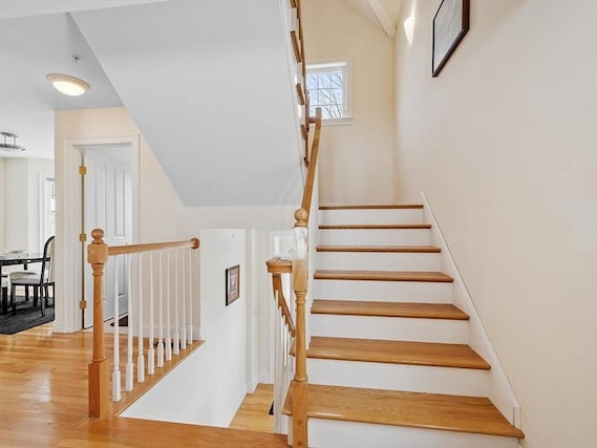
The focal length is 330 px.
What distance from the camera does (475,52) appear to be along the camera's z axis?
185 centimetres

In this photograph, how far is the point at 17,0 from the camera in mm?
1589

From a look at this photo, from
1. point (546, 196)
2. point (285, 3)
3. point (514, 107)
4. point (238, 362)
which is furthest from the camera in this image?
point (238, 362)

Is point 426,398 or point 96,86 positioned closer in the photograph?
point 426,398

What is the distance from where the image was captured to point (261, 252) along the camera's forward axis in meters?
4.39

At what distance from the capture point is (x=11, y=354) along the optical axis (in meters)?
2.88

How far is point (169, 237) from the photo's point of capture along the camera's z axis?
352 cm

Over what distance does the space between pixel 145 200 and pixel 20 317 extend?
92.4 inches

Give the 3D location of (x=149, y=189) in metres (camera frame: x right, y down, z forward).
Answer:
(-1.63, -0.38, 3.54)

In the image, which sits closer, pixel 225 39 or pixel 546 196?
pixel 546 196

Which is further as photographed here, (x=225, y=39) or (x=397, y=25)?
(x=397, y=25)

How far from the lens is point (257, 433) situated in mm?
1664

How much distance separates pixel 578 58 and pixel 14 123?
538 centimetres

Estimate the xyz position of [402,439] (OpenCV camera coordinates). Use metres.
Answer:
(0.45, 0.93, 1.41)

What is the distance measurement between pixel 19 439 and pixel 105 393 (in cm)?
41

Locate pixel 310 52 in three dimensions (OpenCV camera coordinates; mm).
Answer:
(156, -2309, 4391)

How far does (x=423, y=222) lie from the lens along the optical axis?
111 inches

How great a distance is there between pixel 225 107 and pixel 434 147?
163cm

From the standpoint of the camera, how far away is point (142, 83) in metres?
2.26

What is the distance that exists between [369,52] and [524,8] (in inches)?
125

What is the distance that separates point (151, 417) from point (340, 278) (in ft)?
5.27

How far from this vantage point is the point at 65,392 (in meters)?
2.18

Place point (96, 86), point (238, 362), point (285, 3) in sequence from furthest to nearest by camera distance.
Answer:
point (238, 362) → point (96, 86) → point (285, 3)
